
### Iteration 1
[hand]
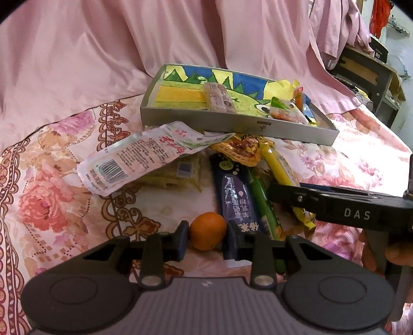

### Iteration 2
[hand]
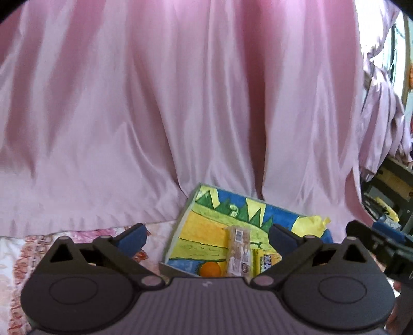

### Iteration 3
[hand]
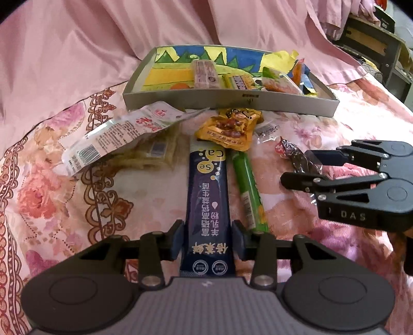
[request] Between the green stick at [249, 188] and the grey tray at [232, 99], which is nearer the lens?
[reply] The green stick is the nearer one.
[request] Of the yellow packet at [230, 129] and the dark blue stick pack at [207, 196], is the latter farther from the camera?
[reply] No.
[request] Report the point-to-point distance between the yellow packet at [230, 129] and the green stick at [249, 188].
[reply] Straight line: 8.3 centimetres.
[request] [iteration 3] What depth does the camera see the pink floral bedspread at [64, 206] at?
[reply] It's roughly 15.7 centimetres from the lens.
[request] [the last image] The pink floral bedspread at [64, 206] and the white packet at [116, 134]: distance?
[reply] roughly 9.5 centimetres
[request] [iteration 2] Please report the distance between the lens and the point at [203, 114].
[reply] I'd say 39.2 centimetres.
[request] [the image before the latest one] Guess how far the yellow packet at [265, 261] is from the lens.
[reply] 31.8 centimetres, roughly.
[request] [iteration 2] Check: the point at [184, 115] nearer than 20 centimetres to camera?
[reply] No.
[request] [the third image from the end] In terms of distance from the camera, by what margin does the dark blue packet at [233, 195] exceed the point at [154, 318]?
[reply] Around 15.1 centimetres, I think.
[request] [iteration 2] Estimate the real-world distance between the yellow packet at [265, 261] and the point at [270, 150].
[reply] Around 24.6 centimetres.
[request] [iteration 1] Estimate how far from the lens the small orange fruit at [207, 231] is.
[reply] That's 13.8 centimetres.
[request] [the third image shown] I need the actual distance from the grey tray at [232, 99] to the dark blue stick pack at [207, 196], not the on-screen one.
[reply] Around 15.3 centimetres.
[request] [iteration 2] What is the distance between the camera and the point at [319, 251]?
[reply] Its depth is about 7.7 centimetres.
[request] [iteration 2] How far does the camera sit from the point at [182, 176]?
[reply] Roughly 44.2 centimetres from the viewpoint.
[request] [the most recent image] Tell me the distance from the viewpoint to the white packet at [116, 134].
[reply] About 18.2 centimetres.
